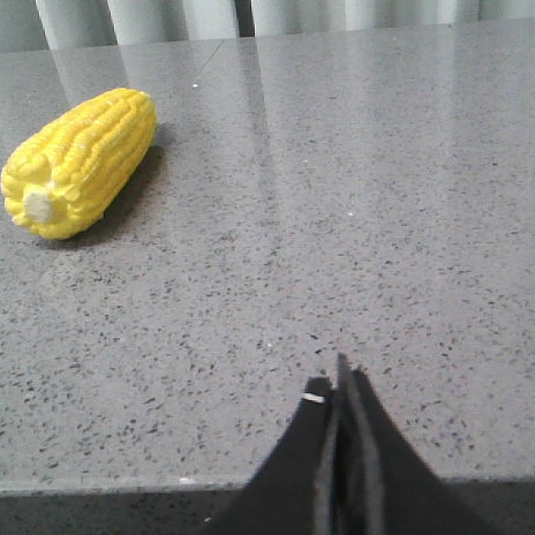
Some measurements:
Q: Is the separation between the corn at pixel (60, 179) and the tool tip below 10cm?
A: No.
